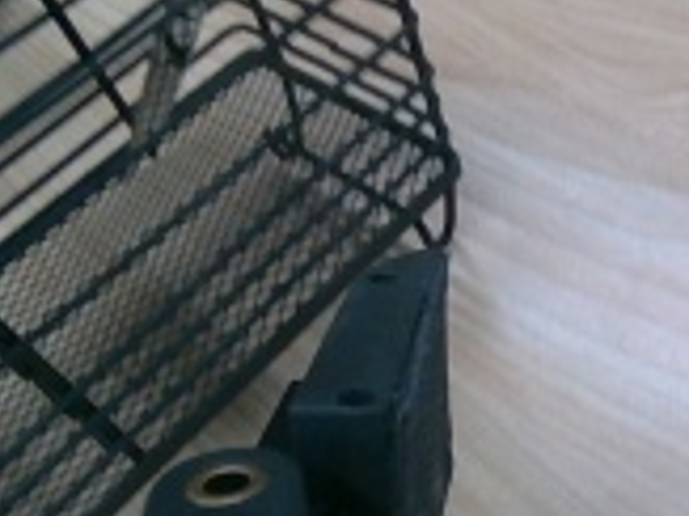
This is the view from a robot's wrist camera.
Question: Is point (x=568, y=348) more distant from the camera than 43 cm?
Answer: No.

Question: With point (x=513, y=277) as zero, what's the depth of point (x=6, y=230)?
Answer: About 8.3 cm.

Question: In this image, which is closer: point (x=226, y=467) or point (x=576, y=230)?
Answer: Point (x=226, y=467).

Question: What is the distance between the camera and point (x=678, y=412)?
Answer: About 19.3 cm.

